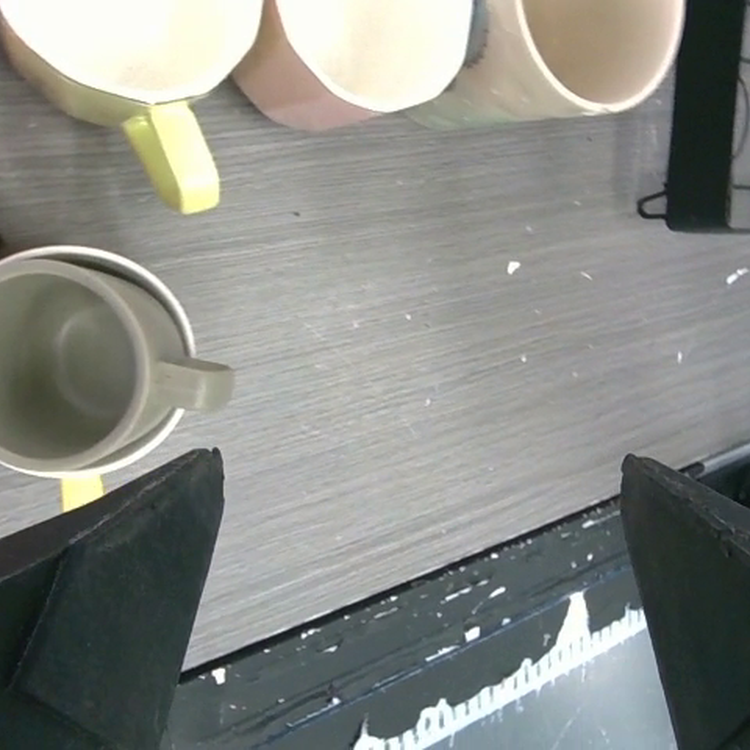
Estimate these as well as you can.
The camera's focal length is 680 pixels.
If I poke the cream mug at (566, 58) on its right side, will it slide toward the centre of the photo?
yes
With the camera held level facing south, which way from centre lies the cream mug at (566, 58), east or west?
west
